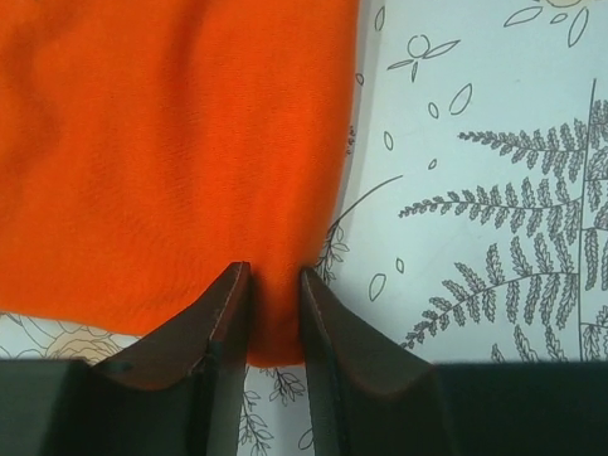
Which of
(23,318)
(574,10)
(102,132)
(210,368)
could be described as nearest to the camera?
(210,368)

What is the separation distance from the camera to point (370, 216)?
0.492 ft

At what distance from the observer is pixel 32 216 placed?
165 mm

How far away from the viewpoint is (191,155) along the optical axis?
0.510 ft

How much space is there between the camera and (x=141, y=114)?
155mm

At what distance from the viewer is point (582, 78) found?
0.449 ft

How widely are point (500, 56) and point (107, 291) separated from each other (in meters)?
0.141

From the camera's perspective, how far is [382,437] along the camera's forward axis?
0.043m

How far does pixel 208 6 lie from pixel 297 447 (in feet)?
0.461

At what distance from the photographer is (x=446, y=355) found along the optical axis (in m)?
0.143

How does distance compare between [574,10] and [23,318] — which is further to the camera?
[23,318]

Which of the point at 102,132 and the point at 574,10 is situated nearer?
the point at 574,10

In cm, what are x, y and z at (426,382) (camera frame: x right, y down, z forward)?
(0.8, 1.0, 3.3)

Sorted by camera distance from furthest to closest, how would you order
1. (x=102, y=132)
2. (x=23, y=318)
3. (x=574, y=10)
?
(x=23, y=318)
(x=102, y=132)
(x=574, y=10)

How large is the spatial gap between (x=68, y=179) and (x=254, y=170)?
0.212 feet

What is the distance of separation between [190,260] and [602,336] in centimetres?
11.8

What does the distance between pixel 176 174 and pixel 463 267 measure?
3.60 inches

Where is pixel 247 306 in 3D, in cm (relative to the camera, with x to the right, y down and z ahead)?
(-1.6, 2.2, 13.9)

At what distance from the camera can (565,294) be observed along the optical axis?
0.136m

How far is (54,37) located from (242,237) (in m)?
0.094

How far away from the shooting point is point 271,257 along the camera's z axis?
0.148 meters

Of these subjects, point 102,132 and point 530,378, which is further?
point 102,132

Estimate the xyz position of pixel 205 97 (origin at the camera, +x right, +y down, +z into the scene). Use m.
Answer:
(-0.031, -0.041, 0.154)
